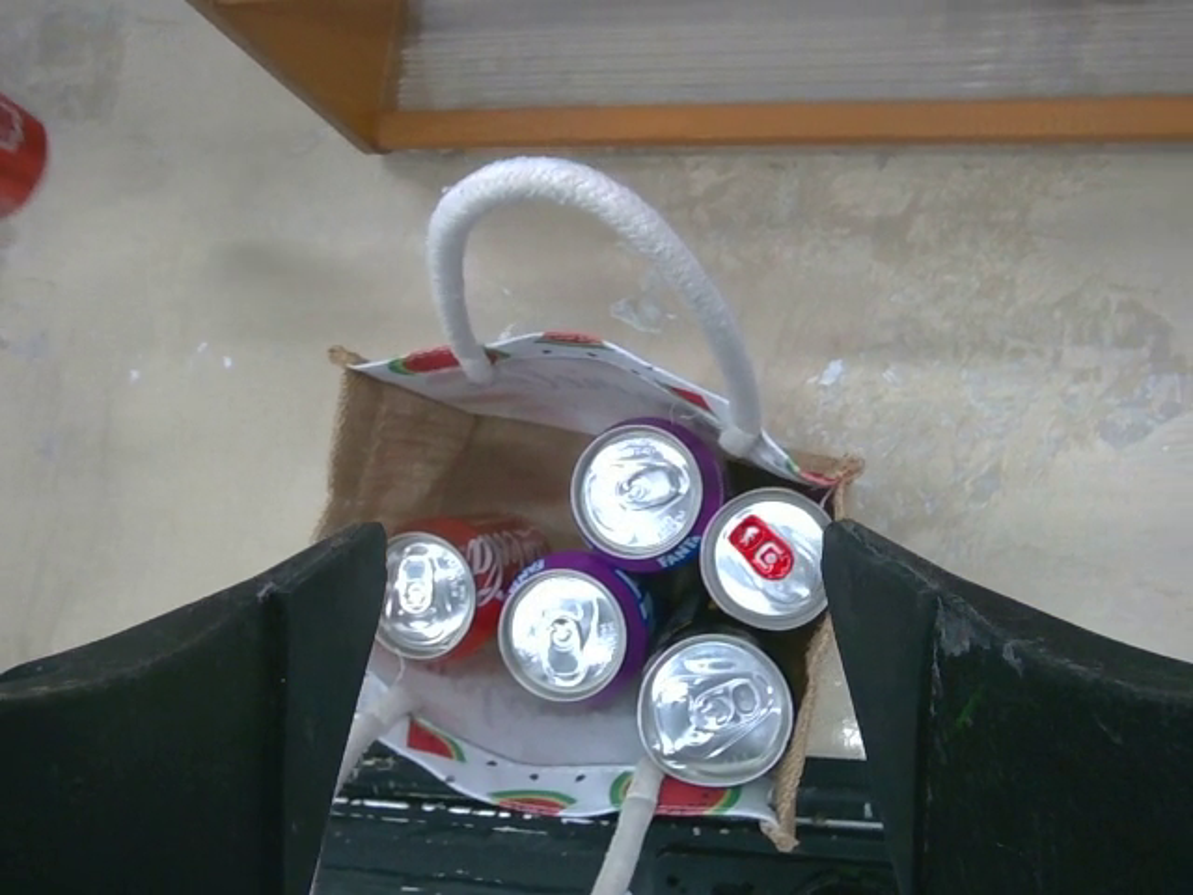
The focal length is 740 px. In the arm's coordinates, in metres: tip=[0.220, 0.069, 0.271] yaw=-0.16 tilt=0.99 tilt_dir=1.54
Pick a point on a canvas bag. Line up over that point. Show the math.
Canvas bag: pixel (470, 427)
Where the gripper would land: (681, 526)
Error right in the picture ≈ -0.130 m
Error up in the picture ≈ 0.055 m
Picture right, in the arm's axes = (cos(yaw), sin(yaw)) = (cos(-0.16), sin(-0.16)) = (0.987, -0.159)
Picture up, in the arm's axes = (-sin(yaw), cos(yaw)) = (0.159, 0.987)
Move = error right · picture right + error up · picture up = -0.130 · (0.987, -0.159) + 0.055 · (0.159, 0.987) = (-0.120, 0.075) m
New position = tip + move = (0.220, 0.069) + (-0.120, 0.075) = (0.100, 0.144) m
Length of the move = √((-0.120)² + 0.075²) = 0.142 m
Lined up to begin with (within 0.02 m)? 0.142 ≥ 0.02, so no
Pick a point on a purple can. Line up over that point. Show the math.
Purple can: pixel (647, 480)
Where the gripper would land: (681, 526)
Error right in the picture ≈ -0.013 m
Error up in the picture ≈ 0.018 m
Picture right, in the arm's axes = (cos(yaw), sin(yaw)) = (cos(-0.16), sin(-0.16)) = (0.987, -0.159)
Picture up, in the arm's axes = (-sin(yaw), cos(yaw)) = (0.159, 0.987)
Move = error right · picture right + error up · picture up = -0.013 · (0.987, -0.159) + 0.018 · (0.159, 0.987) = (-0.010, 0.020) m
New position = tip + move = (0.220, 0.069) + (-0.010, 0.020) = (0.210, 0.089) m
Length of the move = √((-0.010)² + 0.020²) = 0.022 m
Lined up to begin with (within 0.02 m)? 0.022 ≥ 0.02, so no
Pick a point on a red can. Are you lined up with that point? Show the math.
Red can: pixel (453, 564)
Where the gripper would land: (681, 526)
Error right in the picture ≈ -0.097 m
Error up in the picture ≈ -0.016 m
Picture right, in the arm's axes = (cos(yaw), sin(yaw)) = (cos(-0.16), sin(-0.16)) = (0.987, -0.159)
Picture up, in the arm's axes = (-sin(yaw), cos(yaw)) = (0.159, 0.987)
Move = error right · picture right + error up · picture up = -0.097 · (0.987, -0.159) + (-0.016) · (0.159, 0.987) = (-0.098, 0.000) m
New position = tip + move = (0.220, 0.069) + (-0.098, 0.000) = (0.122, 0.069) m
Length of the move = √((-0.098)² + 0.000²) = 0.098 m
Lined up (within 0.02 m)? 0.098 ≥ 0.02, so no
